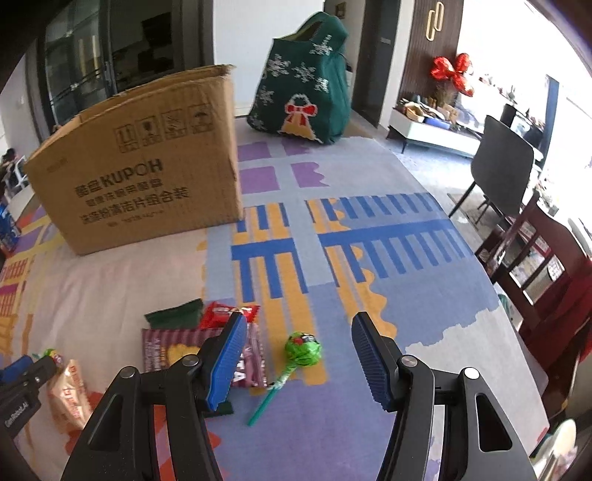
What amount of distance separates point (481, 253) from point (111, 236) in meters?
0.572

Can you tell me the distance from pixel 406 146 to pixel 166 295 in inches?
104.34

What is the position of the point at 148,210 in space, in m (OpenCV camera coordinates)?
(-0.144, -0.043, 0.181)

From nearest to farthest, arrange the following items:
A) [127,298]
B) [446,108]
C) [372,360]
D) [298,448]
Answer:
[372,360] → [298,448] → [127,298] → [446,108]

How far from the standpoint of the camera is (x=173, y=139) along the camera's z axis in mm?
138

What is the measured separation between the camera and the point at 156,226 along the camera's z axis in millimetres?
200

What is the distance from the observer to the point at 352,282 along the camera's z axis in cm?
19.6

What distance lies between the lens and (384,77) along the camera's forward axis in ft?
6.761

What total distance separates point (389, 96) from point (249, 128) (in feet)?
7.924

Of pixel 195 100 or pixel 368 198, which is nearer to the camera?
pixel 195 100

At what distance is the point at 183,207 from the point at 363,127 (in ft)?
9.234

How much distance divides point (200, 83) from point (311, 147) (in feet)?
0.844

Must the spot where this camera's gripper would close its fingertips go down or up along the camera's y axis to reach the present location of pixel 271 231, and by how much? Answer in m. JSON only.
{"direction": "up", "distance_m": 0.060}

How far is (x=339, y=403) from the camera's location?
0.439 feet

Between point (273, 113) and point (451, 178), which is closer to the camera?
point (273, 113)

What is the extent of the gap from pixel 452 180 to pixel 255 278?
7.702 ft

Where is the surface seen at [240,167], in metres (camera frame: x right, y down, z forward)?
(-0.084, -0.125, 0.301)

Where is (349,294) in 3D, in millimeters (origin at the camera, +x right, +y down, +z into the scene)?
(43, 34, 189)

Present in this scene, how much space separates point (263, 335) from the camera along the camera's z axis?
163 mm

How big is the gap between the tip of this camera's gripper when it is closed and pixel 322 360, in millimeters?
50

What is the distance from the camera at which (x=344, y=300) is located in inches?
7.29

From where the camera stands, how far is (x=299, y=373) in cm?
14.7

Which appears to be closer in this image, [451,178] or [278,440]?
[278,440]

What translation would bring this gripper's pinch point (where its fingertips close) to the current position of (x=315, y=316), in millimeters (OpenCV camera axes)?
(12, 12, 46)

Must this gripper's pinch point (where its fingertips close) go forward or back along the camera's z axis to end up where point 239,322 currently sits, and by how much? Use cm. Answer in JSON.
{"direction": "back", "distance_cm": 2.5}

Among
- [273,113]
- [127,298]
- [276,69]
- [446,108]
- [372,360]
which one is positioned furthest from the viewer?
[446,108]

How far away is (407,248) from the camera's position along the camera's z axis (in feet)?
0.737
